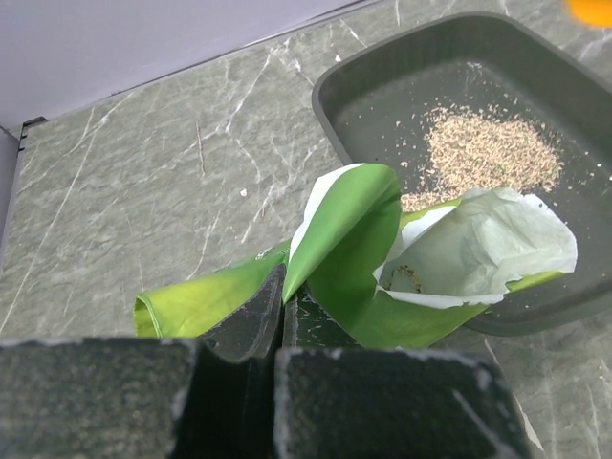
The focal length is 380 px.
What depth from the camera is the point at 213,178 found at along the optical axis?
0.475 m

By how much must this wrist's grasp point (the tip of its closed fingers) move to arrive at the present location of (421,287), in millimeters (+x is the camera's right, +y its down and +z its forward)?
(62, 9, 32)

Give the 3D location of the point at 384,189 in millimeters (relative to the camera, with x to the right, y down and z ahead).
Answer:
(27, -14, 127)

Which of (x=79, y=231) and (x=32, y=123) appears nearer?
(x=79, y=231)

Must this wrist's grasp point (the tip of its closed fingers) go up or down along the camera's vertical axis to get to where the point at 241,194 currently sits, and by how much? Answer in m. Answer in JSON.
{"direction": "up", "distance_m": 0.063}

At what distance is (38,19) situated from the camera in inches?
20.20

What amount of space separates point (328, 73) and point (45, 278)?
0.420 metres

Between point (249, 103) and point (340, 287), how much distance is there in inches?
17.55

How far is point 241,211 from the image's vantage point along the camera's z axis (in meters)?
0.442

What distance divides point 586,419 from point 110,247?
1.641 feet

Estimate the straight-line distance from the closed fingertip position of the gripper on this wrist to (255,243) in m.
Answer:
0.272

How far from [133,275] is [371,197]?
0.379m

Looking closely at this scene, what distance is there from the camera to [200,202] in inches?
18.12

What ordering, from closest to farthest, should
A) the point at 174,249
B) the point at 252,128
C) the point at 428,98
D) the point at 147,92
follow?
the point at 174,249 < the point at 428,98 < the point at 252,128 < the point at 147,92

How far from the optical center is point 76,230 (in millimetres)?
477

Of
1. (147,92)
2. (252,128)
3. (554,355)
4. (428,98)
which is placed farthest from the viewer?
(147,92)

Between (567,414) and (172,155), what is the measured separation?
1.667 feet

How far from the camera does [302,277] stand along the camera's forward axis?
0.378ft

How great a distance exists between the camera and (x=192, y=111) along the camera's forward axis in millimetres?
546

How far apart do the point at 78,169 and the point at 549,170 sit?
59.8 cm

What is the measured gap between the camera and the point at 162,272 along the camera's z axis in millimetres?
422

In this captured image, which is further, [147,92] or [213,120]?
[147,92]

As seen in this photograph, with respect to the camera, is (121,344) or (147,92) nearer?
(121,344)

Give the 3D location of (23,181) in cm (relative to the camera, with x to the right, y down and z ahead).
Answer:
(-41.4, -7.5, 54.4)

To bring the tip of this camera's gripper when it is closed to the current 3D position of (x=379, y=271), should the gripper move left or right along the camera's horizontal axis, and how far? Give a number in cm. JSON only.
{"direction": "right", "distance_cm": 3.6}

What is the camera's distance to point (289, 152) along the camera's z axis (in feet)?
1.547

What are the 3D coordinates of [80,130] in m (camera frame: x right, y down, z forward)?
(-0.348, -0.158, 0.576)
